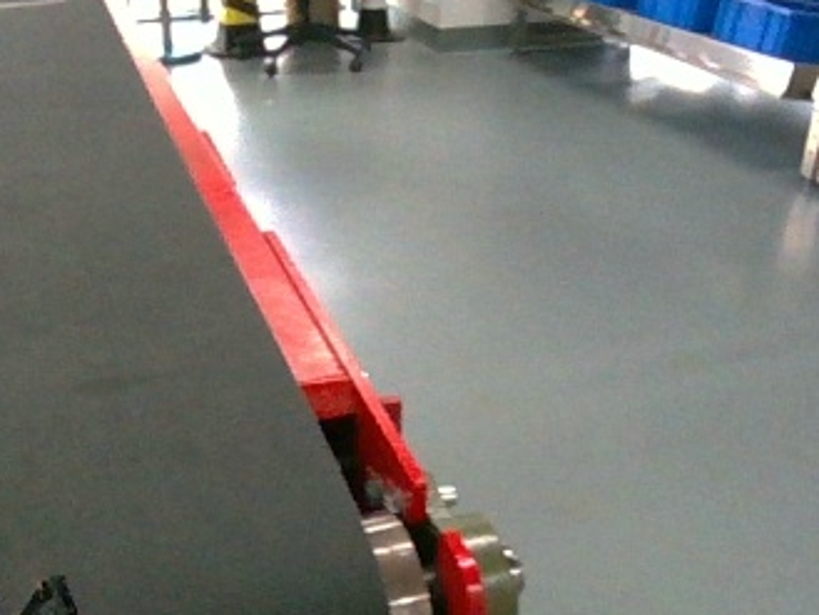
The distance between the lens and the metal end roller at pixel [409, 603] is 17 inches.
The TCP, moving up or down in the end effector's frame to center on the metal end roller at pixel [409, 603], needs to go 9 inches down.
